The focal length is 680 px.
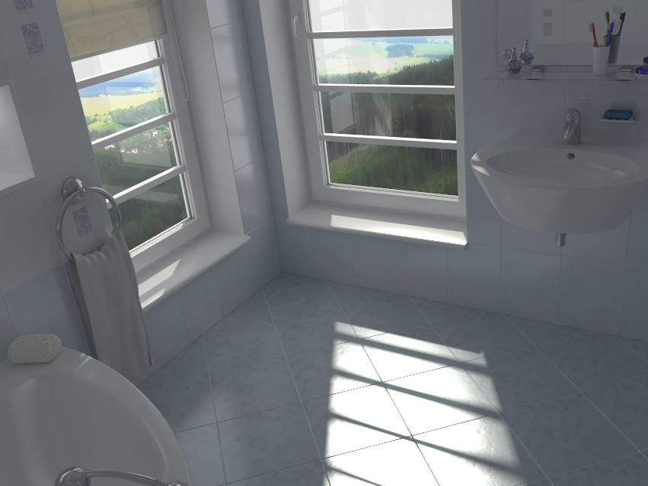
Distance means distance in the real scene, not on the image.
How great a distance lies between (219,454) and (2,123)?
137 centimetres

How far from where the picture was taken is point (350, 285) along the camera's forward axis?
3478mm

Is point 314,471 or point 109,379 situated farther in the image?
point 314,471

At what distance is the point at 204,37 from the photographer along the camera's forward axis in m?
2.99

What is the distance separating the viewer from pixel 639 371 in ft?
8.57

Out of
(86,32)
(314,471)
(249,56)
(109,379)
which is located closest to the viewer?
(109,379)

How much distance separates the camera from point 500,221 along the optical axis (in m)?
2.90

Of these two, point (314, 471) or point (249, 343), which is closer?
point (314, 471)

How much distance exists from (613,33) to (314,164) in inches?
63.8

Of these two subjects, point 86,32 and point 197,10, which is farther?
point 197,10

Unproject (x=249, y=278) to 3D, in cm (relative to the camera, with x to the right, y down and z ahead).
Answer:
(-38, 18, 346)

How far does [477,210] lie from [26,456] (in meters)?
1.96

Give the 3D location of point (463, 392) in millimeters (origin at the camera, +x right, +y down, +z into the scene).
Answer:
(533, 570, 2616)

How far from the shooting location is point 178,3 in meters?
2.99

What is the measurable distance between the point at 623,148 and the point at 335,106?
1405mm

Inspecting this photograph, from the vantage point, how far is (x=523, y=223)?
2372 mm

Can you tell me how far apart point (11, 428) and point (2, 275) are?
50cm

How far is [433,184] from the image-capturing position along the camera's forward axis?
323cm

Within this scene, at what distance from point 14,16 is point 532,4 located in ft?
5.89

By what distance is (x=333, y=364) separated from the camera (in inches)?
113

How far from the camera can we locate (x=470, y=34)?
8.63ft

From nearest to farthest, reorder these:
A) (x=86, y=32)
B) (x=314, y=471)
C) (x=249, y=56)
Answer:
(x=314, y=471) < (x=86, y=32) < (x=249, y=56)

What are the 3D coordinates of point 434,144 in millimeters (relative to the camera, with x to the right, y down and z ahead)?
(514, -458, 3134)
